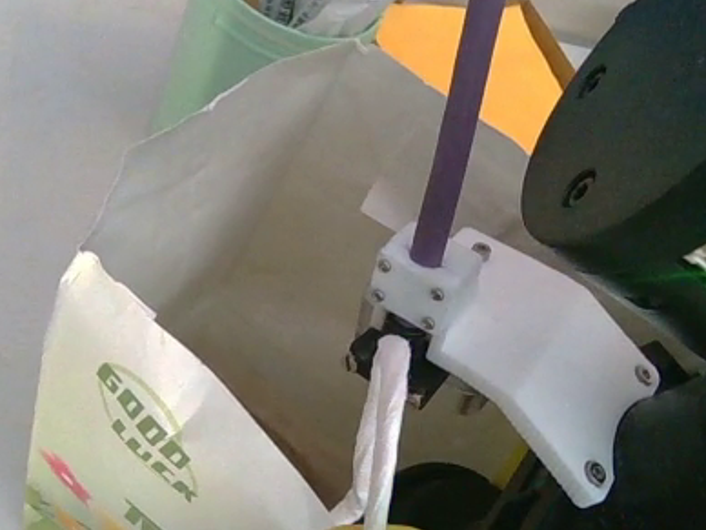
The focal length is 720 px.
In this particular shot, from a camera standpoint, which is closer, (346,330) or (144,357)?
(144,357)

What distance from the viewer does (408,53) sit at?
0.59m

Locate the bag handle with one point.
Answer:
(384, 419)

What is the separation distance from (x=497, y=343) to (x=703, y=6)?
0.301 feet

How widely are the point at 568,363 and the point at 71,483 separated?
0.464 ft

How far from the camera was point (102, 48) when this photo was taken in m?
0.52

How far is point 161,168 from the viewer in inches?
7.73

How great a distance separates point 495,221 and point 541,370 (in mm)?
71

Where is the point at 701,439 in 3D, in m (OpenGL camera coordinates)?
(0.076, -0.038, -0.152)

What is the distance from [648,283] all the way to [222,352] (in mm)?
274

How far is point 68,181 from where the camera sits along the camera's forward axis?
0.45m

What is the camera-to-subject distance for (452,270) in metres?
0.17

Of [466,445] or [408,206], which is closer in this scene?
[408,206]

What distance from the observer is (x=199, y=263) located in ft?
0.89

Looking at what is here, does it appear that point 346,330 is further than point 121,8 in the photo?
No

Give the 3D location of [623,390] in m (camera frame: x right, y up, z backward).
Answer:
(0.069, -0.032, -0.181)

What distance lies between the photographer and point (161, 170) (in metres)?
0.20

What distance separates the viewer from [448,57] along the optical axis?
2.011ft
